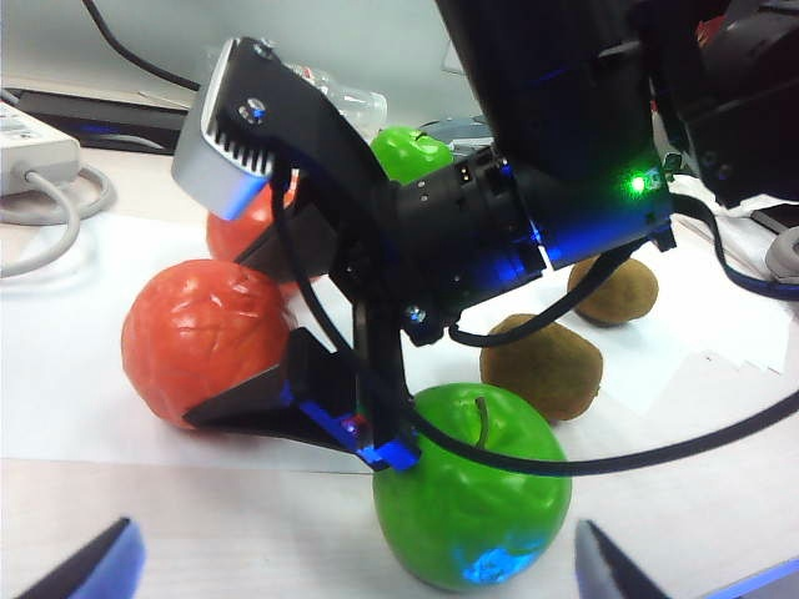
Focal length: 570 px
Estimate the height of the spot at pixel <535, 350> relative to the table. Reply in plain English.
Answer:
The spot at pixel <535, 350> is 4.8cm above the table.
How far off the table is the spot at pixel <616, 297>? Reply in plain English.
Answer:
The spot at pixel <616, 297> is 3.3cm above the table.
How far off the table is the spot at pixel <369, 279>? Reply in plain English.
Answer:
The spot at pixel <369, 279> is 10.5cm above the table.
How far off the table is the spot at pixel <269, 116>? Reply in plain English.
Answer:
Measured up from the table, the spot at pixel <269, 116> is at 16.0cm.
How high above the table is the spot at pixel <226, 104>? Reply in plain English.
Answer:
Relative to the table, the height of the spot at pixel <226, 104> is 16.4cm.
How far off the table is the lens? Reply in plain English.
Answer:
The lens's height over the table is 22.2cm.
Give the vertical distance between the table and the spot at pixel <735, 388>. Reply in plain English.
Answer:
Measured up from the table, the spot at pixel <735, 388> is at 0.0cm.
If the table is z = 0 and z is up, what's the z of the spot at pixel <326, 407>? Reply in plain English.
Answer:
Measured up from the table, the spot at pixel <326, 407> is at 8.8cm.
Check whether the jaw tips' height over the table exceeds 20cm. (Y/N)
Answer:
N
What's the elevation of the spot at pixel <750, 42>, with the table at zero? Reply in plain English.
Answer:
The spot at pixel <750, 42> is 21.9cm above the table.
